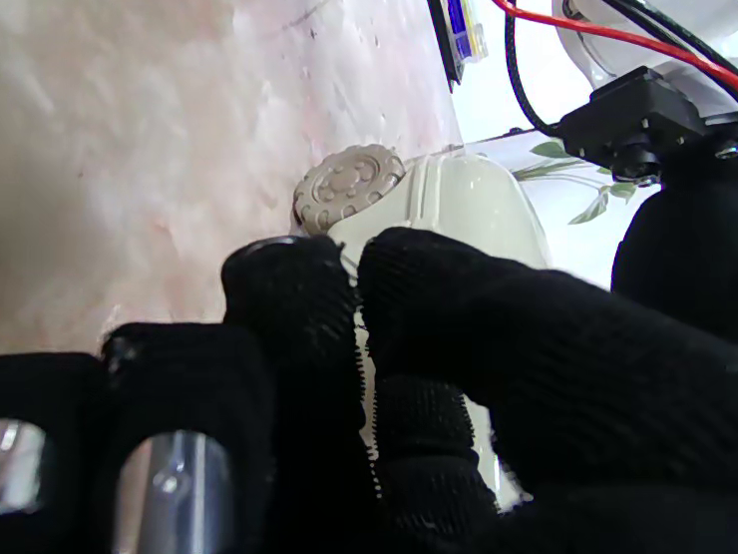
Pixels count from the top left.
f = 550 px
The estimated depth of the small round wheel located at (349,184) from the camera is 26.6 cm.
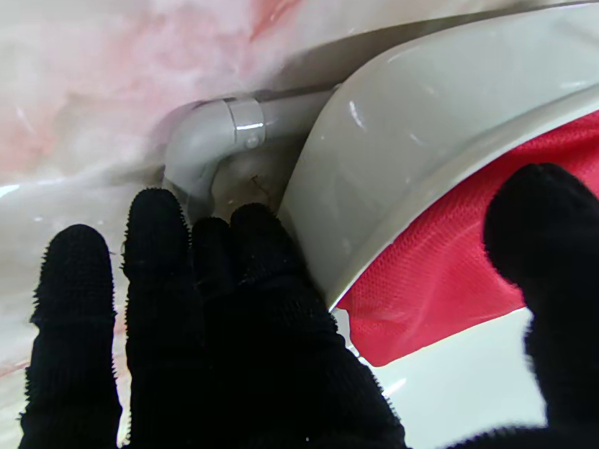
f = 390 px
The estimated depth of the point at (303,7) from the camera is 11.9 cm.
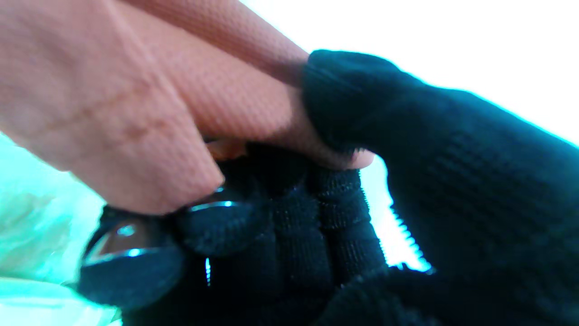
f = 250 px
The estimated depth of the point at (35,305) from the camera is 27.2 cm.
